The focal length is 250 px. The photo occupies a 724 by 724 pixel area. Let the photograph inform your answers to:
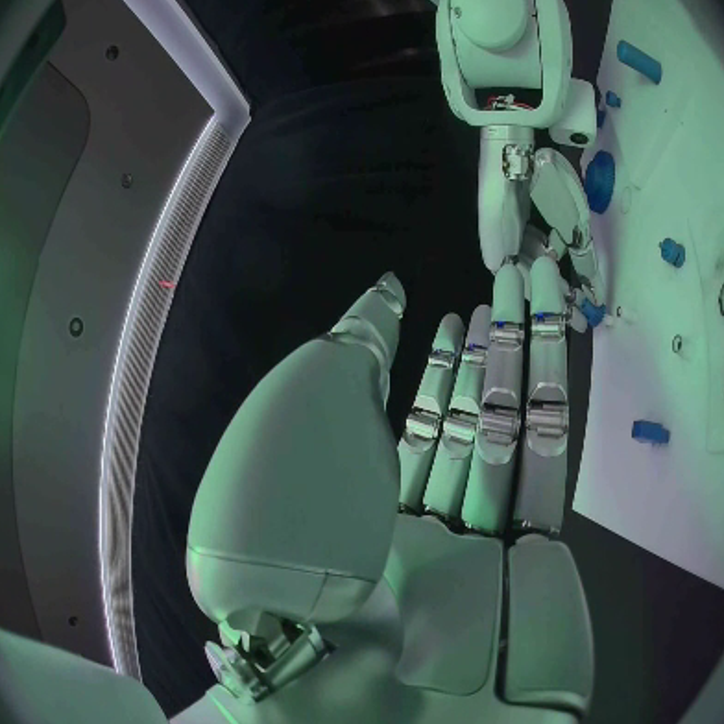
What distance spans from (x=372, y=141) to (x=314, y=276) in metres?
0.488

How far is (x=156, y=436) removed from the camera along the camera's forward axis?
0.960 m

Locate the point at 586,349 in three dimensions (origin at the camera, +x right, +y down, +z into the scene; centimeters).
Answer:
(25.4, -1.2, 21.6)

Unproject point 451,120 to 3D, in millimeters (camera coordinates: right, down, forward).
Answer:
(317, -700, 714)

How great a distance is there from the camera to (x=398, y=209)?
719mm

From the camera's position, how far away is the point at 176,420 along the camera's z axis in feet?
3.012

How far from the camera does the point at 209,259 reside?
1026 millimetres

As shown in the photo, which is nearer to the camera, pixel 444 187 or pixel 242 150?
pixel 444 187

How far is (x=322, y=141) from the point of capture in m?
0.913

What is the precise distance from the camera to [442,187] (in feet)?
2.229

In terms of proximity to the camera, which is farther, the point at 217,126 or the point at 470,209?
the point at 217,126

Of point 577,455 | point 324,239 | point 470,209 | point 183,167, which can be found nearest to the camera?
point 577,455

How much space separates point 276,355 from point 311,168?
623 millimetres

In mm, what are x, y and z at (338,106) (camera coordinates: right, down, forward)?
(-114, -949, 936)

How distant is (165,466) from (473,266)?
135.7 centimetres

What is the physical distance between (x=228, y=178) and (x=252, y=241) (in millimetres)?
544

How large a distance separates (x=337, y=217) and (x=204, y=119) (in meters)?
1.145

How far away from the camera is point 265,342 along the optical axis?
804mm

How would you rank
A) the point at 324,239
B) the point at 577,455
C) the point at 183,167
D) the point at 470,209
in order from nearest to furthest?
the point at 577,455 → the point at 470,209 → the point at 324,239 → the point at 183,167

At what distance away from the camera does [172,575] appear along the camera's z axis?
0.790 m

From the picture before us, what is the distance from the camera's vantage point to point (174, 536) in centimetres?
82.0

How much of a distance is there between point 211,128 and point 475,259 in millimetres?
1541
